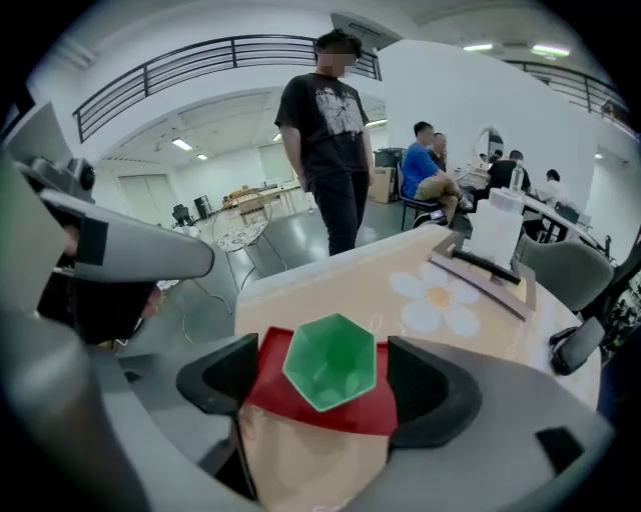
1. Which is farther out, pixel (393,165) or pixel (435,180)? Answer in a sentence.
Pixel (393,165) is the more distant one.
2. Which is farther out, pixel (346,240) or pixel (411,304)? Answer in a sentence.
Pixel (346,240) is the more distant one.
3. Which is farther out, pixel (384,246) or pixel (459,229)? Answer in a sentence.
Pixel (459,229) is the more distant one.
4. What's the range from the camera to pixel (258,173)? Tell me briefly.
Around 4.267 m.
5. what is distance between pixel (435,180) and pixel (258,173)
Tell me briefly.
Estimated: 4.836 m.
